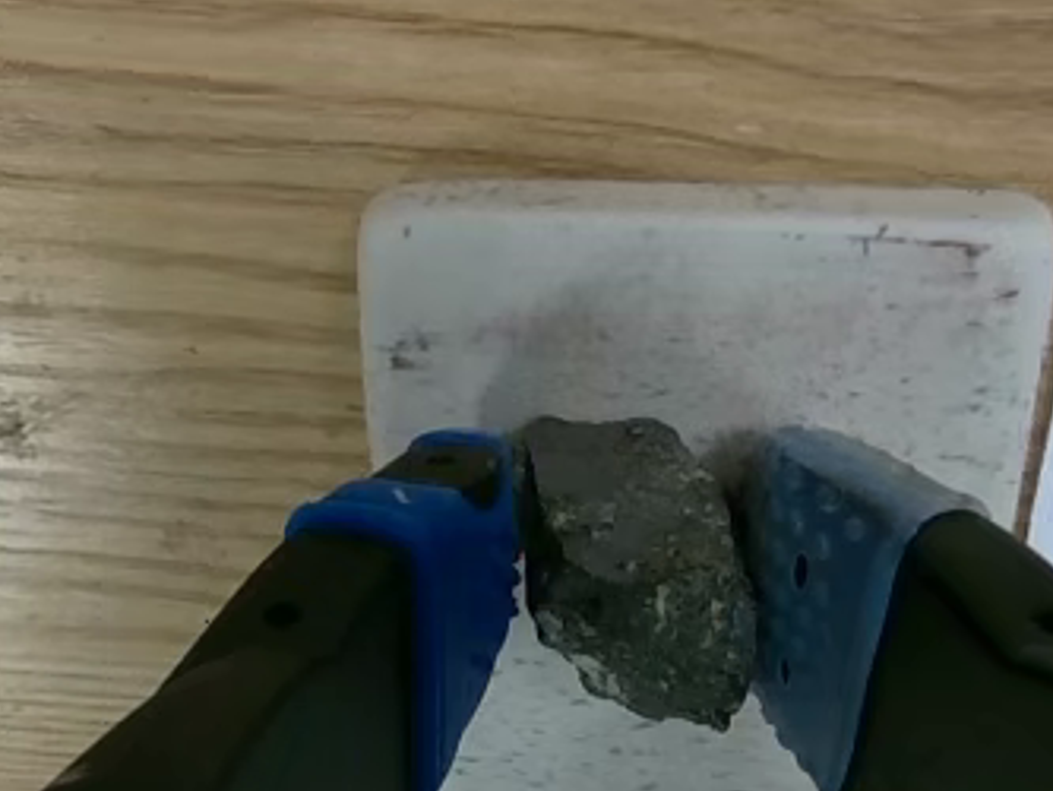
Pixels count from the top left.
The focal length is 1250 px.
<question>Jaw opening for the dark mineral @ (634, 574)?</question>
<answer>Roughly 21 millimeters</answer>
